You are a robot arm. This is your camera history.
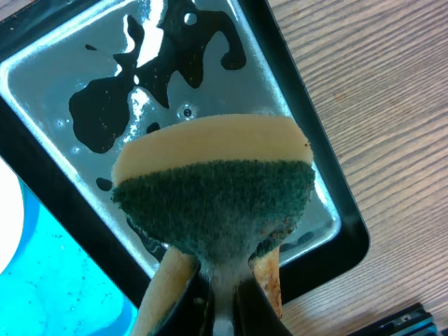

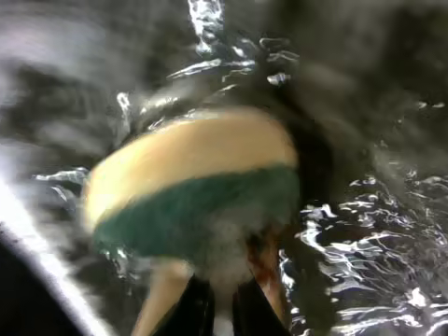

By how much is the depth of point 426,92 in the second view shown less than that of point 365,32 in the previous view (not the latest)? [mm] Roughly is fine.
153 mm
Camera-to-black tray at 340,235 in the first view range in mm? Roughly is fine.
273 mm
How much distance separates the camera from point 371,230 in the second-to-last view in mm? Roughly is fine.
289 mm
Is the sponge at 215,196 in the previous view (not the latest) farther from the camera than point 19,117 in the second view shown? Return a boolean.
false
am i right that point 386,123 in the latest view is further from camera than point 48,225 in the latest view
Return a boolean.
false
